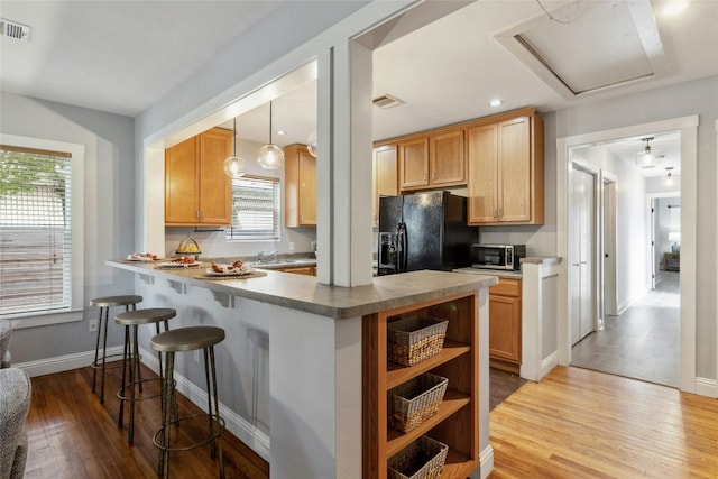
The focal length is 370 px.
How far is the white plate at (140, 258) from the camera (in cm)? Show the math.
Opposite edges: (126, 259), (157, 259)
Actual size ≈ 27.5 cm
Size in pixels = 157 - 126 = 31 px
Depth = focal length × actual size / size in pixels = 370 × 27.5 / 31 = 328.2 cm
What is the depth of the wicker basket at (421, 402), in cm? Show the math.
Opposite edges: (387, 417), (447, 385)
Actual size ≈ 29.6 cm
Size in pixels = √((447 - 387)² + (417 - 385)²) = 68 px
Depth = focal length × actual size / size in pixels = 370 × 29.6 / 68 = 161.1 cm
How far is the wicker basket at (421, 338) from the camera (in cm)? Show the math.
Opposite edges: (386, 336), (445, 336)
Actual size ≈ 25.7 cm
Size in pixels = 445 - 386 = 59 px
Depth = focal length × actual size / size in pixels = 370 × 25.7 / 59 = 161.2 cm
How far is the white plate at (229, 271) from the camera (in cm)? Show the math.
Opposite edges: (205, 271), (253, 272)
Actual size ≈ 29.4 cm
Size in pixels = √((253 - 205)² + (272 - 271)²) = 48 px
Depth = focal length × actual size / size in pixels = 370 × 29.4 / 48 = 226.6 cm
